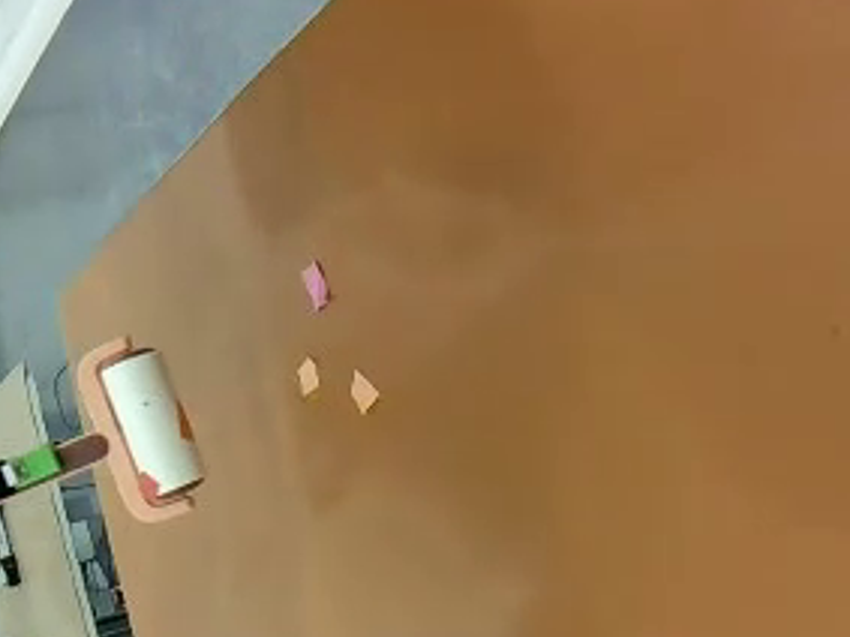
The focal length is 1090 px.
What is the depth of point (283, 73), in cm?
74.8
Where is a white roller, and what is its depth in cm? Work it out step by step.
Position in the image: (145, 401)
Edges: (128, 359), (177, 491)
Apparent size = √((177 - 128)² + (491 - 359)²) = 141 px
Real size ≈ 10.4 cm
Distance = focal length · real size / apparent size = 1090 · 10.4 / 141 = 80.4 cm
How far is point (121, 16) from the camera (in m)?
3.02
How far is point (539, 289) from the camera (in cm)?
54.7
